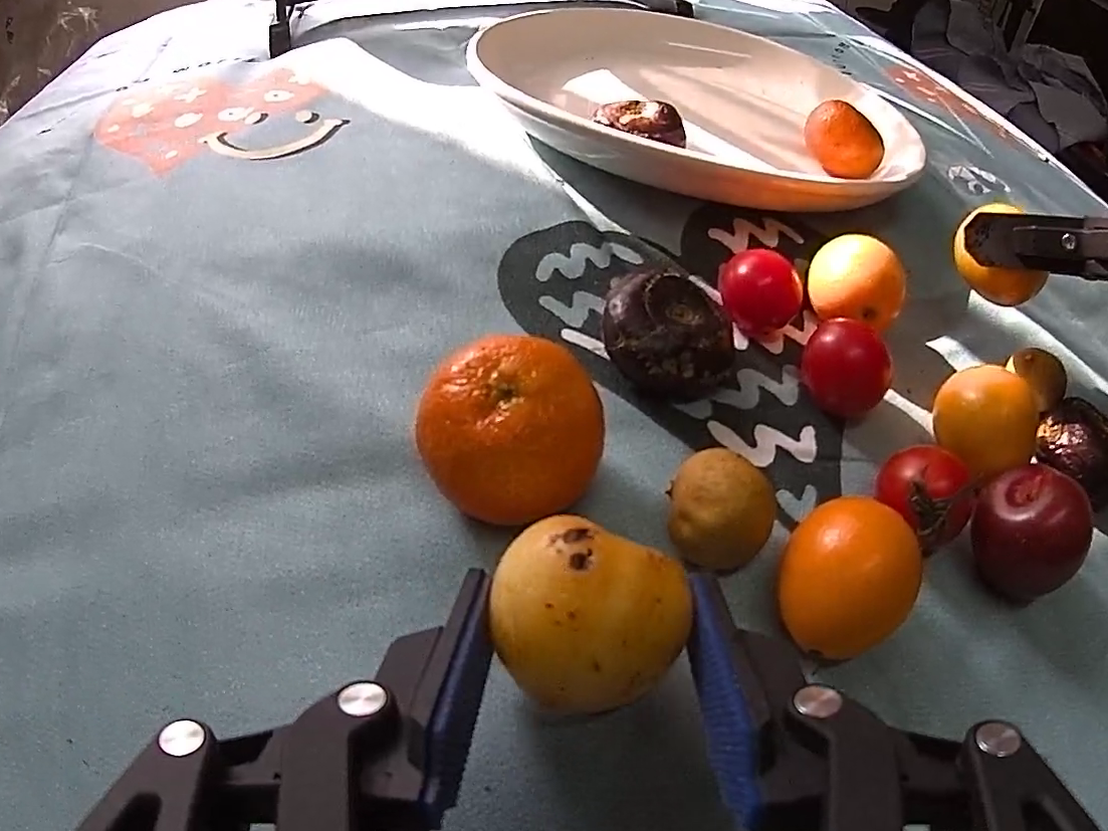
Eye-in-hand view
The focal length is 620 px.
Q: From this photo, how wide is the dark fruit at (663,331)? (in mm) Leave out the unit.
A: 45
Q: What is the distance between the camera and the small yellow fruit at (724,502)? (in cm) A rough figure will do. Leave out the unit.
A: 14
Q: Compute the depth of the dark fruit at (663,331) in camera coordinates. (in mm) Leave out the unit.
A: 176
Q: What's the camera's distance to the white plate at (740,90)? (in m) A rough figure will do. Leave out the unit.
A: 0.35
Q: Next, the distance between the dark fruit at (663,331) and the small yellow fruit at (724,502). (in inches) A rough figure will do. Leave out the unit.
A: 2
